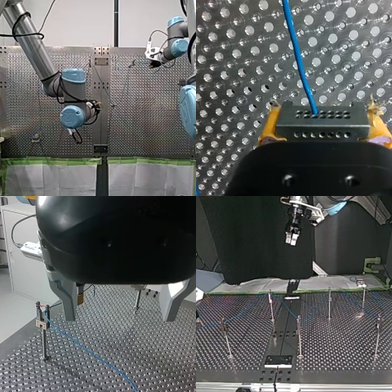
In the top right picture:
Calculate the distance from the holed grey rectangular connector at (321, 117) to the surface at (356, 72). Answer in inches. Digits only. 5.6
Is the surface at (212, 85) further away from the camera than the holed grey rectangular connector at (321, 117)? Yes
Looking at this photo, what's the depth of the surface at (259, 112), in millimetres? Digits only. 281
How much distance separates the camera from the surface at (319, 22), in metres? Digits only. 0.234
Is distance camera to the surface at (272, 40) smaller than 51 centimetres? Yes
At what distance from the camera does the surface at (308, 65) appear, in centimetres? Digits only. 25.1
